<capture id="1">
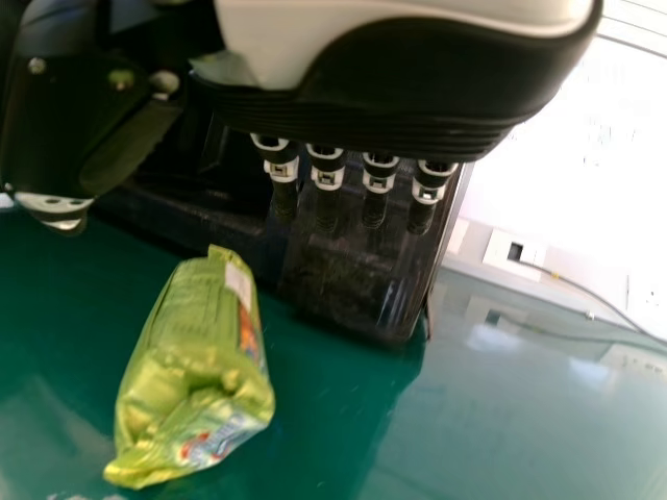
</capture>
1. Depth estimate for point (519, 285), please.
About 69.7 centimeters.
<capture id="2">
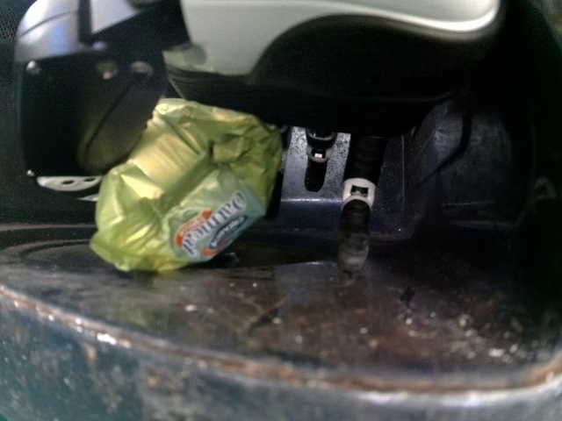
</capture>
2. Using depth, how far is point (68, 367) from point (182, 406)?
About 2.3 centimeters.
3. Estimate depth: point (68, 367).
About 4.1 centimeters.
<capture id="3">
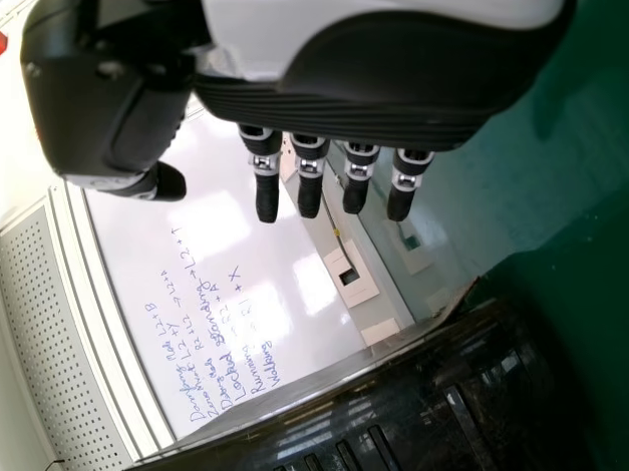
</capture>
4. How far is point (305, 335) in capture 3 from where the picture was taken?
About 72.1 centimeters.
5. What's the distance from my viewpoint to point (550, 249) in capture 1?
About 69.7 centimeters.
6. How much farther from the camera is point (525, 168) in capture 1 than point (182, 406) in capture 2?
70.2 centimeters.
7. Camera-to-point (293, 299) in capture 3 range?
About 73.4 centimeters.
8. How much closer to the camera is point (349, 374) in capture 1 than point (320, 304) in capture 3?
48.7 centimeters.
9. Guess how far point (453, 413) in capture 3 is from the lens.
About 17.0 centimeters.
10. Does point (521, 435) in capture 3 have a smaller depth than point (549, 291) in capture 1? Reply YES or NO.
YES.
